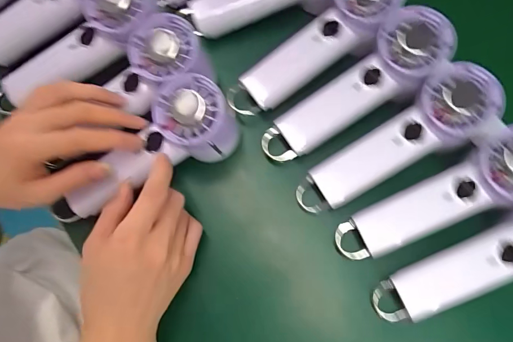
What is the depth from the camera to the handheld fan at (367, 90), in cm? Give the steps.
Edge pixels: (272, 162), (439, 12)
Real size across the line of sight: about 21.4 cm
Size in pixels = sqrt((439 - 272)^2 + (162 - 12)^2) = 224 px
Focal length: about 330 px
Depth = focal length * real size / size in pixels = 330 * 21.4 / 224 = 31.5 cm
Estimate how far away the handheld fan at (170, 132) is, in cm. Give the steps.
Edge pixels: (52, 208), (239, 126)
Real size across the line of sight: about 19.3 cm
Size in pixels = sqrt((239 - 52)^2 + (208 - 126)^2) = 204 px
Depth = focal length * real size / size in pixels = 330 * 19.3 / 204 = 31.2 cm
